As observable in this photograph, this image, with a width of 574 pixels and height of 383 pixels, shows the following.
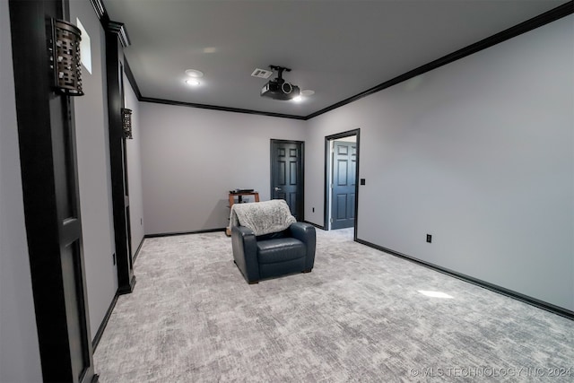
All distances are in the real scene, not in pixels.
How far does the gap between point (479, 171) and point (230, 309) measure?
9.74 ft

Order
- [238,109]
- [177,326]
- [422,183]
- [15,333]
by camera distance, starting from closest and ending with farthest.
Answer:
[15,333] → [177,326] → [422,183] → [238,109]

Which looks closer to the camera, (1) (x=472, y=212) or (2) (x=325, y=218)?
(1) (x=472, y=212)

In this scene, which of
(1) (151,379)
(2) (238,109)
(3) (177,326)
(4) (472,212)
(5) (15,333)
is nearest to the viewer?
(5) (15,333)

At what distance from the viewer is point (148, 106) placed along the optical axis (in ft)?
14.4

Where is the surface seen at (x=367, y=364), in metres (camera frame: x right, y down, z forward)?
(0.52, 1.13, 1.54)

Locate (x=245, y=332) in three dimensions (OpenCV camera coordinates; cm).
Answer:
(-33, 111, 185)

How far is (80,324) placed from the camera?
1158mm

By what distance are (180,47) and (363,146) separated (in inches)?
120

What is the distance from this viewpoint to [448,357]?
1.60 m

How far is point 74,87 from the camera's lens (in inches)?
39.7

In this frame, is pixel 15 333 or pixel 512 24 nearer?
pixel 15 333

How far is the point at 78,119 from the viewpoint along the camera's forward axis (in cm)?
153

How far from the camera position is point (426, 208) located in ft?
10.3

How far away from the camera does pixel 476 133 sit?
2.60 meters

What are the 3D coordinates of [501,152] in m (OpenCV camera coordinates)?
(2.20, -0.40, 2.42)

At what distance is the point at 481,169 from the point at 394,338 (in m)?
2.05

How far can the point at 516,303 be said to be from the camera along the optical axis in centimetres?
227

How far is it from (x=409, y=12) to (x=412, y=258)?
2.90m

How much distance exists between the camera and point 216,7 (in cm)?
202

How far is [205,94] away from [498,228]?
14.9ft

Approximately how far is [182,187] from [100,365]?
3530 mm

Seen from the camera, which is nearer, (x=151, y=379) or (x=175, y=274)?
(x=151, y=379)
